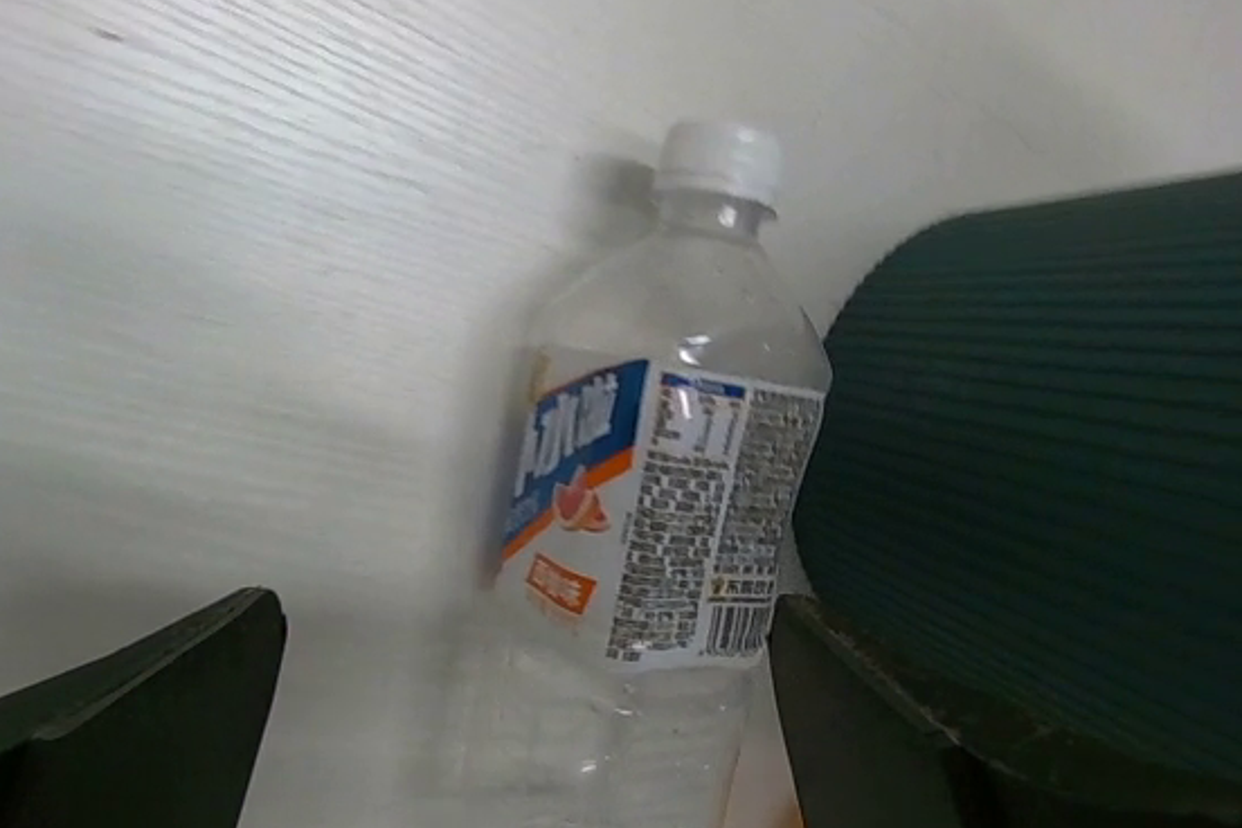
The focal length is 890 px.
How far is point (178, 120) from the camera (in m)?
0.189
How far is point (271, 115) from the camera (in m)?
0.196
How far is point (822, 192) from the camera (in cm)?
26.6
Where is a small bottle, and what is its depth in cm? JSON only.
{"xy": [676, 385], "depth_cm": 18.9}
